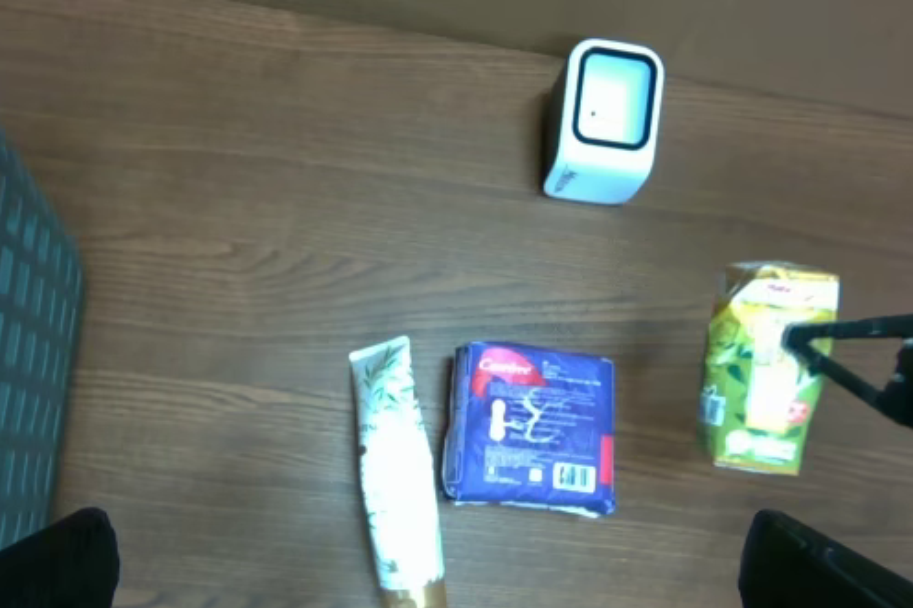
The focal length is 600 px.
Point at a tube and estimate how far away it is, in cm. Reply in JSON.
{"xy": [394, 441], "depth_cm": 44.8}
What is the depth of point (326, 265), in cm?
52.7
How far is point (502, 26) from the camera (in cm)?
58.7
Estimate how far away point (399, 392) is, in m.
0.454
